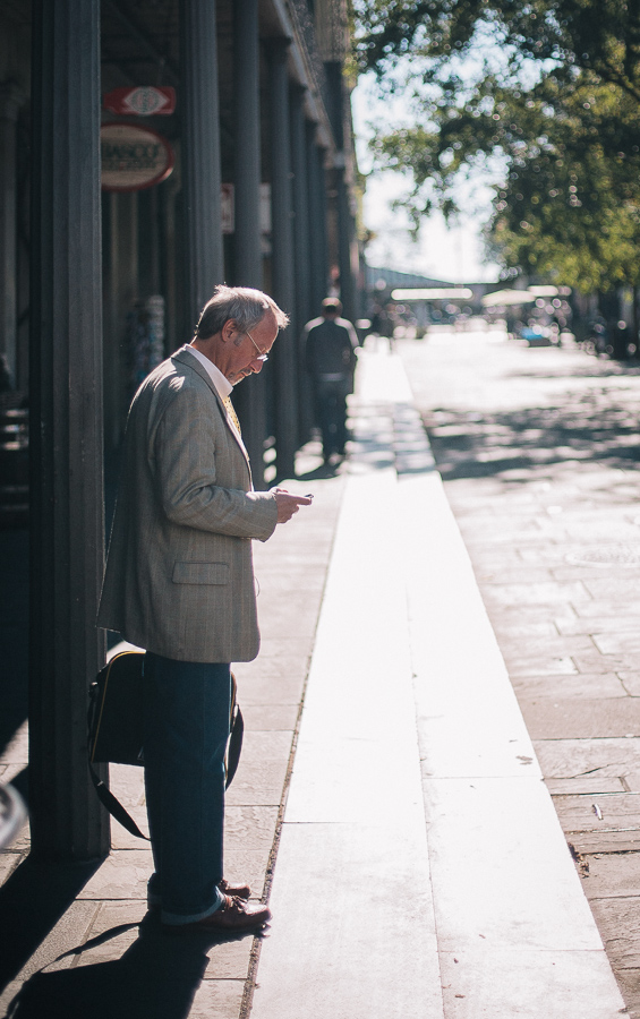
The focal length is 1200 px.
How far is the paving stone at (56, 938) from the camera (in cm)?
330.7
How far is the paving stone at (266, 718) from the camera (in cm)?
525.8
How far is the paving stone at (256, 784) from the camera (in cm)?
448.8
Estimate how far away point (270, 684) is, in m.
5.688
